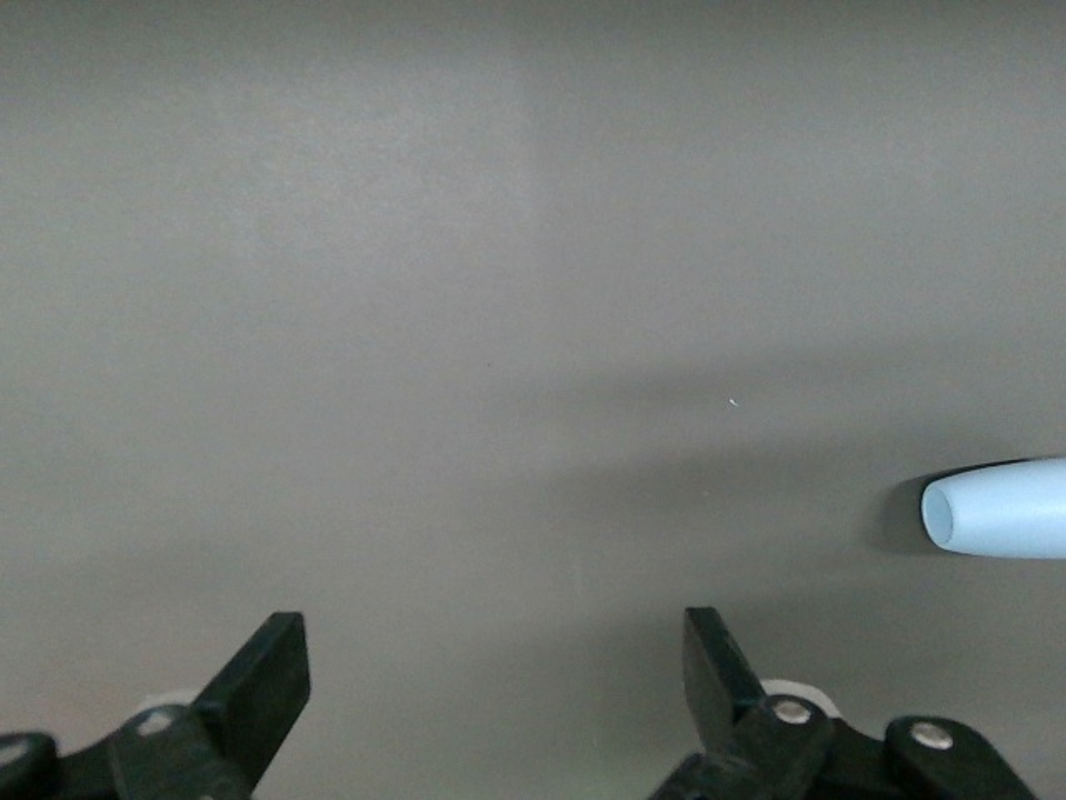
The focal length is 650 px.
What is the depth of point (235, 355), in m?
0.48
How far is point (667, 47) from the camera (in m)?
0.44
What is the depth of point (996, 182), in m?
0.47
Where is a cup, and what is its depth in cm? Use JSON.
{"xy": [1000, 509], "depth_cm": 47.4}
